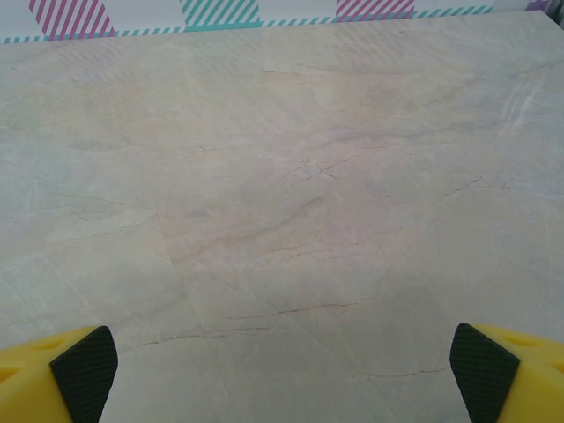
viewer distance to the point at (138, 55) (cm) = 34.4
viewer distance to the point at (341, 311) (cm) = 16.7
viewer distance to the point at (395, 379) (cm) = 14.7
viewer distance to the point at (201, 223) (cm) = 20.7
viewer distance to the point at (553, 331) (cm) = 15.5
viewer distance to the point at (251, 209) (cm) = 21.1
